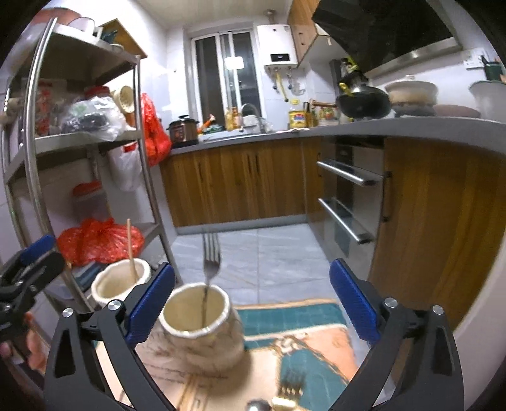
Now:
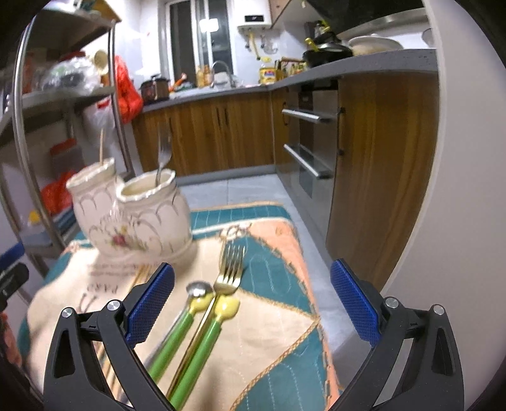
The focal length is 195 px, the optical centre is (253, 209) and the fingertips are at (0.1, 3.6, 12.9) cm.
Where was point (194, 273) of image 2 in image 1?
[251, 389]
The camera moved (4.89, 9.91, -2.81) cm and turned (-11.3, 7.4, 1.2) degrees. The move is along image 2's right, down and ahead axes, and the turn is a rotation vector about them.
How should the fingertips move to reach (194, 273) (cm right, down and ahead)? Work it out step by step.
Same point in image 1: (251, 389)
Lens distortion: too large to triangulate
Depth by eye ≈ 21.5 cm
Right of the camera ≈ -6.9 cm
Down from the camera ≈ 7.7 cm
Offset = (right, down, depth) − fingertips = (-6.9, 7.7, 21.5) − (0.1, 3.6, 12.9) = (-7.0, 4.1, 8.6) cm
Would the fingertips close on that exact spot? no
